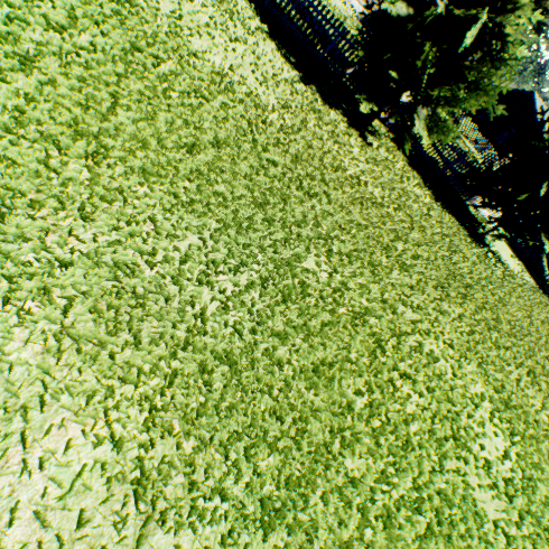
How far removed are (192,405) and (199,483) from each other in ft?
1.84

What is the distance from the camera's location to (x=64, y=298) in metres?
2.66

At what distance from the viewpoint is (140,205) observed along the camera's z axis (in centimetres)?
357

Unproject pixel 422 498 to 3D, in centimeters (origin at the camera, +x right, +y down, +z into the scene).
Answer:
(169, 257, 443)

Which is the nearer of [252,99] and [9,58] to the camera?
[9,58]

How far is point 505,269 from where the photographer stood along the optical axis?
1474 cm

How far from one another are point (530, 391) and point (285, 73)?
9916 mm

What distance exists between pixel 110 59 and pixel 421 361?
643 cm

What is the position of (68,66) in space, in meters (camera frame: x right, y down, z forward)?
(-2.38, -2.41, 3.86)

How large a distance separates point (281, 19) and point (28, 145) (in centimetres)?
1066

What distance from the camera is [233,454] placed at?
120 inches

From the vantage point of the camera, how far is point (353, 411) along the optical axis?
14.2 feet

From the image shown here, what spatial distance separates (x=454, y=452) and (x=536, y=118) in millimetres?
42050

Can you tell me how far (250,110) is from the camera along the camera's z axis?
21.9 feet

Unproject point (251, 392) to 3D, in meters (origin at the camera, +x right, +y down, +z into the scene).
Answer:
(-0.23, 1.12, 3.47)

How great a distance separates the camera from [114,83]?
4.24 meters

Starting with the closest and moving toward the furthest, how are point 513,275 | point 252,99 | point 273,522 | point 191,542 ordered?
point 191,542
point 273,522
point 252,99
point 513,275

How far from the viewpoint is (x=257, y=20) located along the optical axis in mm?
10143

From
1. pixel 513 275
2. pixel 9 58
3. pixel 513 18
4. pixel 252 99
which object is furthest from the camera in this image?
pixel 513 275

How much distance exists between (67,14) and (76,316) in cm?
421

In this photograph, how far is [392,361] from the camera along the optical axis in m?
5.52

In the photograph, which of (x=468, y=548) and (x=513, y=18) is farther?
(x=513, y=18)

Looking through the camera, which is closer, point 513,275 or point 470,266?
point 470,266
